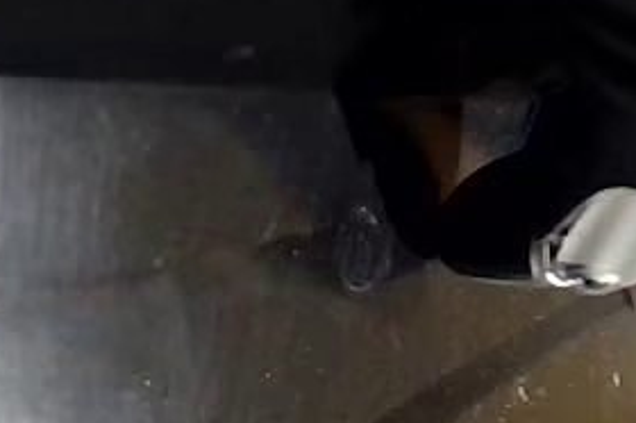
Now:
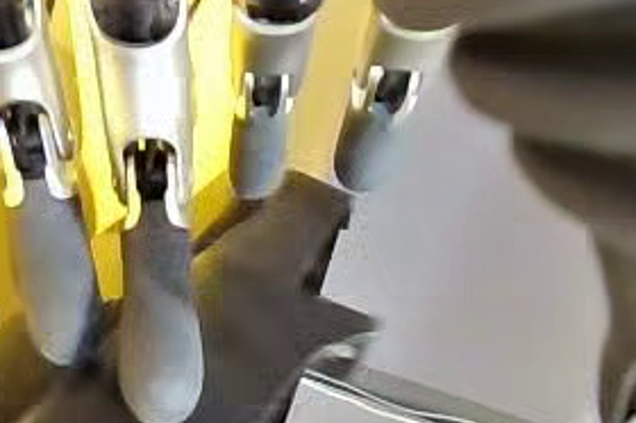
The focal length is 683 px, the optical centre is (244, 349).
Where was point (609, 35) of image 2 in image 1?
on the gripper
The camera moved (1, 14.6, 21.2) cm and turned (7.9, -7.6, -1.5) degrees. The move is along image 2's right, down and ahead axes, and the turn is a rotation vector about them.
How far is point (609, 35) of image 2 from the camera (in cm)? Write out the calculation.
Same point in image 1: it moves with the camera, so can't triangulate
Depth by eye ~ 4.6 cm
